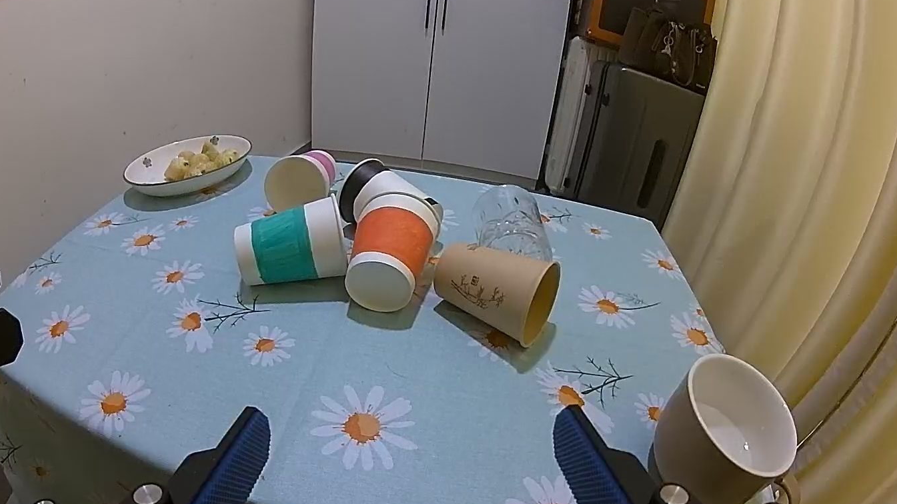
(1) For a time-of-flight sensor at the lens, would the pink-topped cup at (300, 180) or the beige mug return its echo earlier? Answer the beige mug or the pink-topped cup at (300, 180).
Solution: the beige mug
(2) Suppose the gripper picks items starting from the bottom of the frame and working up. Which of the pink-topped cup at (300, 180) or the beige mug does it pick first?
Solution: the beige mug
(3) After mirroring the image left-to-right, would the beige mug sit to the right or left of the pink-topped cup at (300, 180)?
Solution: left
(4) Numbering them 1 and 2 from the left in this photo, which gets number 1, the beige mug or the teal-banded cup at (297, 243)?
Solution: the teal-banded cup
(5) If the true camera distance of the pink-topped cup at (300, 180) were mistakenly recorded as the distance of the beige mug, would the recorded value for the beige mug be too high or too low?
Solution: too high
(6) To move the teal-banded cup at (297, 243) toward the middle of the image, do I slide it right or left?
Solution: right
